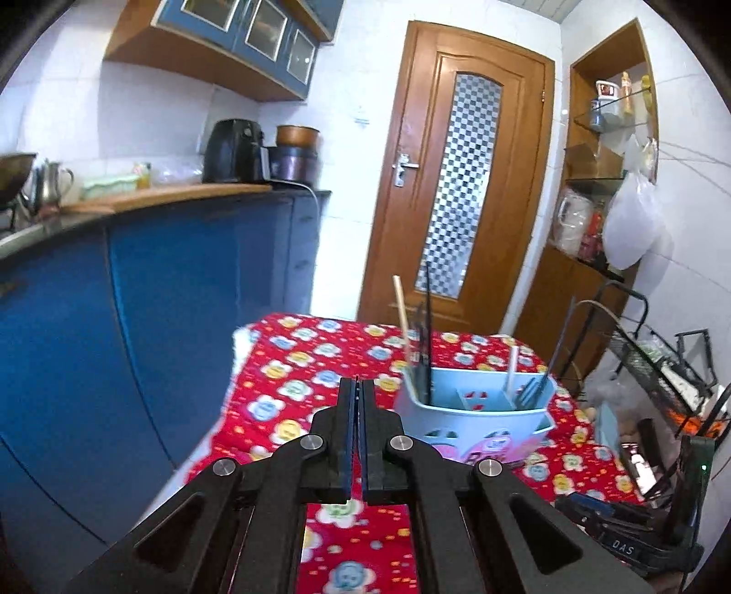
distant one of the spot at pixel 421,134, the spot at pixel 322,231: The spot at pixel 322,231
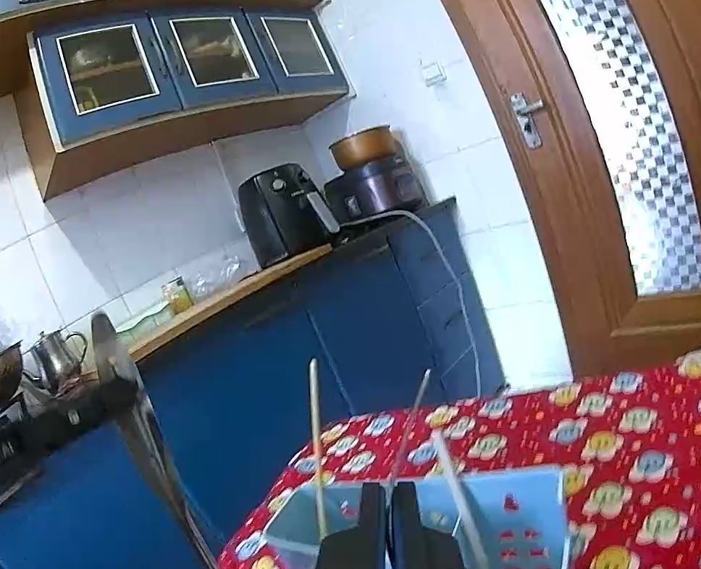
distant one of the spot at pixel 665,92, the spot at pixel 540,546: The spot at pixel 665,92
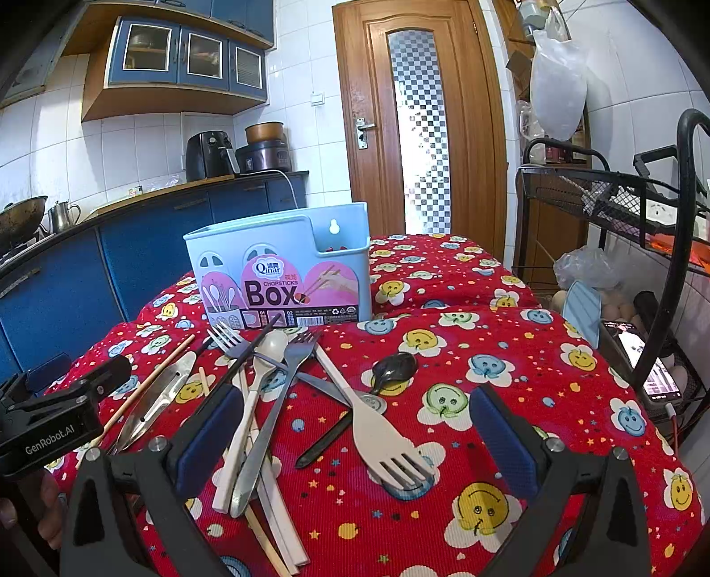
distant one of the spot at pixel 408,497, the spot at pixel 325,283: The spot at pixel 325,283
